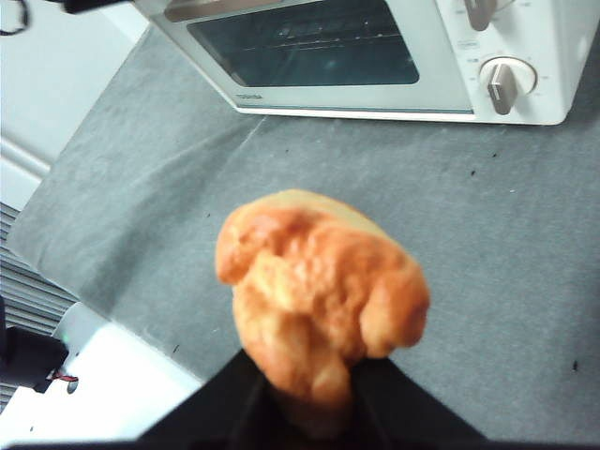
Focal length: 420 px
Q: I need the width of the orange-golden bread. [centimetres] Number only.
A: 4.3
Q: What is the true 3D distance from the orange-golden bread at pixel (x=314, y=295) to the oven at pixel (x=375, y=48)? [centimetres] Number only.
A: 30.1
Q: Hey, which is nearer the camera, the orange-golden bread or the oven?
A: orange-golden bread
